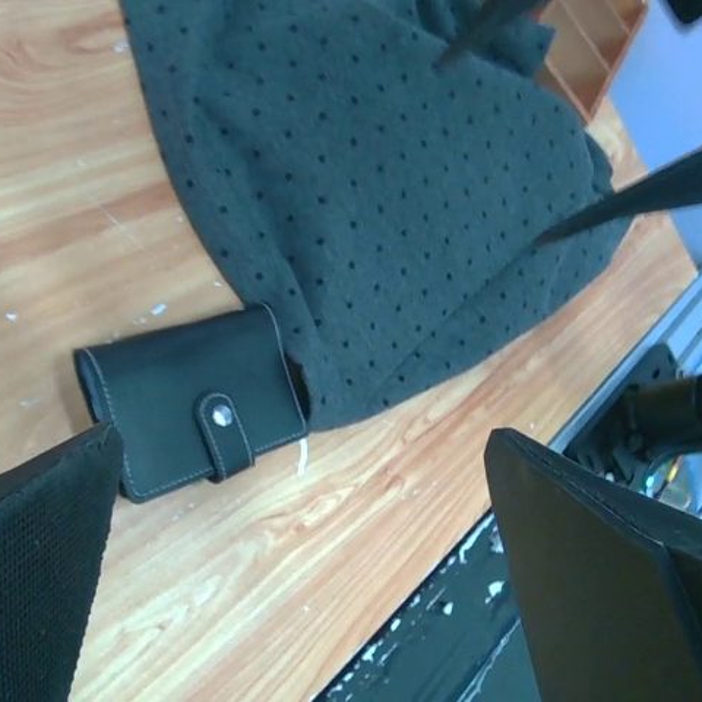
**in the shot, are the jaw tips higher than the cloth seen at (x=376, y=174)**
No.

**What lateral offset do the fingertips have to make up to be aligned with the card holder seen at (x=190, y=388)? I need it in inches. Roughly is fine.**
Left by 2 in.

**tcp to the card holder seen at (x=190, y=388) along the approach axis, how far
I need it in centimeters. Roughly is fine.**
10 cm.

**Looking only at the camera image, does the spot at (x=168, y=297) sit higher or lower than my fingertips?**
Higher.

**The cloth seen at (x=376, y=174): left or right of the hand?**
Right.

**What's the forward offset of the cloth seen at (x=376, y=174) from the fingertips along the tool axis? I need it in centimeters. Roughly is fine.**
24 cm.

